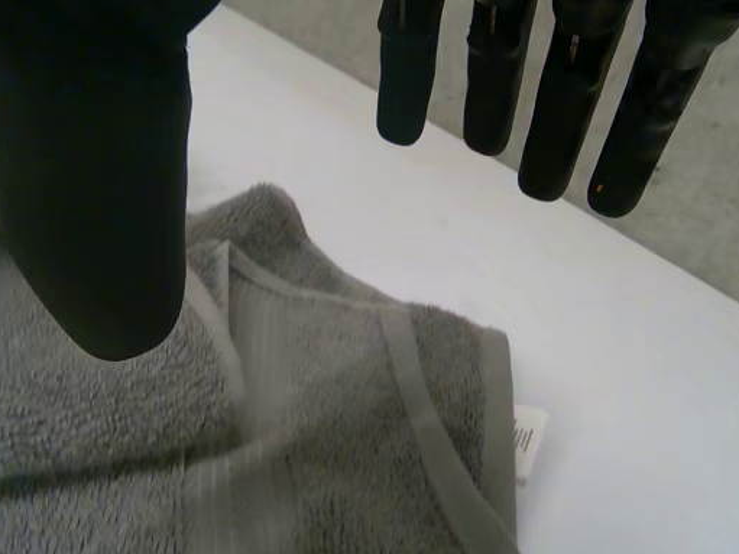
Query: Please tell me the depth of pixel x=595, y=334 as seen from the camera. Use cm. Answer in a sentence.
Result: The image puts pixel x=595, y=334 at a depth of 47.5 centimeters.
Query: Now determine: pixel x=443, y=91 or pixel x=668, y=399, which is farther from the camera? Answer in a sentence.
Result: Of pixel x=443, y=91 and pixel x=668, y=399, the one sitting further away is pixel x=443, y=91.
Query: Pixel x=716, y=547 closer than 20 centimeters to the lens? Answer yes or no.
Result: no
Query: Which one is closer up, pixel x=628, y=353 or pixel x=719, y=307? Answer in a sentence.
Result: Comparing how far pixel x=628, y=353 and pixel x=719, y=307 are from the camera, the nearer is pixel x=628, y=353.
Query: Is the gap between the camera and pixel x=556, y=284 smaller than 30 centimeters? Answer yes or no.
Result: no
